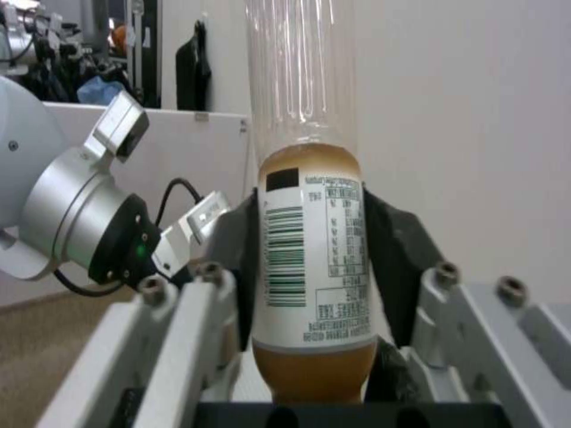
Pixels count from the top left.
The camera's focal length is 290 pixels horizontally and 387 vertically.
A string stretched from the spot at pixel (436,47) to the spot at pixel (402,78) would measure 7.1 cm.
Looking through the camera, the spot at pixel (436,47) is about 52.4 cm away.
Between the spot at pixel (554,204) and the spot at pixel (404,164), the one closer to the camera is the spot at pixel (554,204).
From the spot at pixel (554,204) to the spot at pixel (478,66) it is 19.4 cm.
Comparing the spot at pixel (239,179) and the spot at pixel (478,66), the smaller distance from the camera belongs to the spot at pixel (478,66).
From the viewpoint of this photo, the spot at pixel (203,68) is 130.6 cm away.
The depth of the spot at pixel (402,78) is 57.9 cm.
